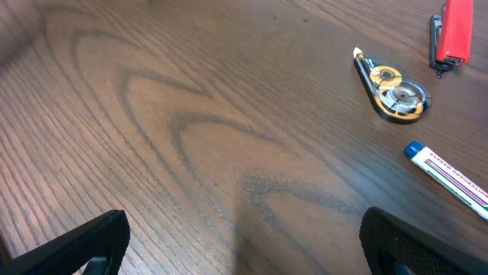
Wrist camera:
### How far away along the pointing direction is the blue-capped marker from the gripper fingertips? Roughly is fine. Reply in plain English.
77mm in the pointing direction.

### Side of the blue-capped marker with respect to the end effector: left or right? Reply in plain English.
From what I can see, right.

